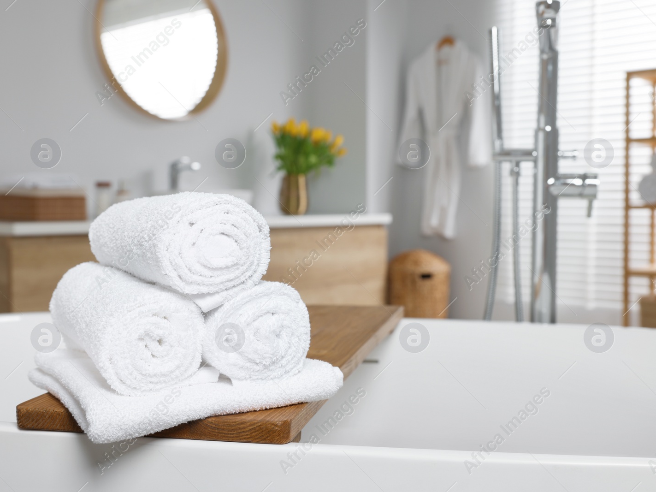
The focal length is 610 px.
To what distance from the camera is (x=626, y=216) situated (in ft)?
8.91

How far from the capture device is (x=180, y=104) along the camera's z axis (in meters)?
2.46

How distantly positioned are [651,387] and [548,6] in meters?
0.69

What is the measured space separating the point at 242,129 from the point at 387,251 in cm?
100

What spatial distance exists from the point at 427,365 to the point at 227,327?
0.64 m

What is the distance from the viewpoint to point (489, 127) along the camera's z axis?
318 cm

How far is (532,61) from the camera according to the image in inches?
125

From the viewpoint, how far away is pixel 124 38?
7.29ft

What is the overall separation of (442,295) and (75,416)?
255cm

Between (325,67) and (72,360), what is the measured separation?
2675 mm

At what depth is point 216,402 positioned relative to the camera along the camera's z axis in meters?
0.57

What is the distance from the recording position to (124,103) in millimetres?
2273

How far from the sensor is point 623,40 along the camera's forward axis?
2.97m

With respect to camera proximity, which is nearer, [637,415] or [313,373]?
[313,373]

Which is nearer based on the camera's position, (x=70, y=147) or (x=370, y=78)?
(x=70, y=147)

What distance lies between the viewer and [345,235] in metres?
2.57

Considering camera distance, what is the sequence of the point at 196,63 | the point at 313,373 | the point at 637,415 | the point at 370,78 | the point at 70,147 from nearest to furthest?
the point at 313,373 → the point at 637,415 → the point at 70,147 → the point at 196,63 → the point at 370,78

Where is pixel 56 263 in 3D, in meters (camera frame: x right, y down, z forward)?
(-0.72, 0.05, 1.61)

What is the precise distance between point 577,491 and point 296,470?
0.78ft

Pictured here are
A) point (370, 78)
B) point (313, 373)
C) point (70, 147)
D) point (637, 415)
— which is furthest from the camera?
point (370, 78)

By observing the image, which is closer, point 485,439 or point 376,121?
point 485,439

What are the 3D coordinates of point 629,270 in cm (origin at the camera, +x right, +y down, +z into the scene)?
(135, 11, 273)

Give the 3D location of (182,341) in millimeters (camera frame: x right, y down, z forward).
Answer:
(-140, 92, 582)
